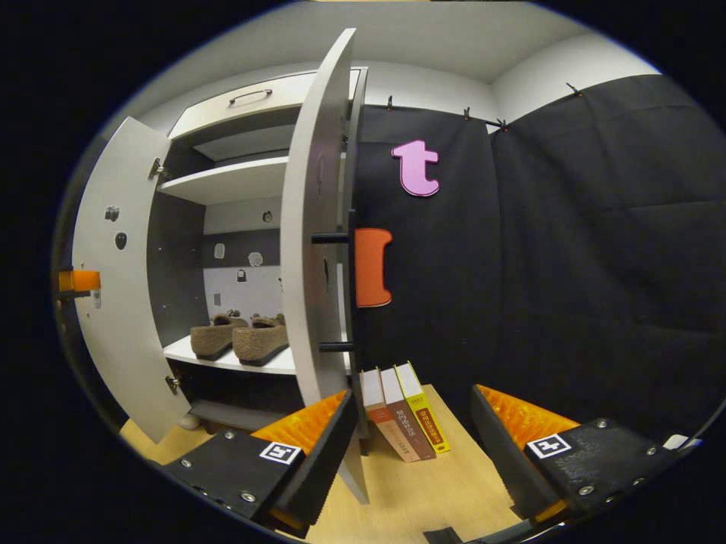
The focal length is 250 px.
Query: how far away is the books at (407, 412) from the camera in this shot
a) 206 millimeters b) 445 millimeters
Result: b) 445 millimeters
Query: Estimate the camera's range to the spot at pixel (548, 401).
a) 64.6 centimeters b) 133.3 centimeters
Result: a) 64.6 centimeters
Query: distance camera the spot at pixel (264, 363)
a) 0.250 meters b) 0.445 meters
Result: b) 0.445 meters
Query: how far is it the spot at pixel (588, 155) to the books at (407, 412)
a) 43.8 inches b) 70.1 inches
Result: a) 43.8 inches
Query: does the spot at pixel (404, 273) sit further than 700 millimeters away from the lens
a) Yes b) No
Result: a) Yes
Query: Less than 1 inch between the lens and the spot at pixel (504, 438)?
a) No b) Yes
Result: a) No
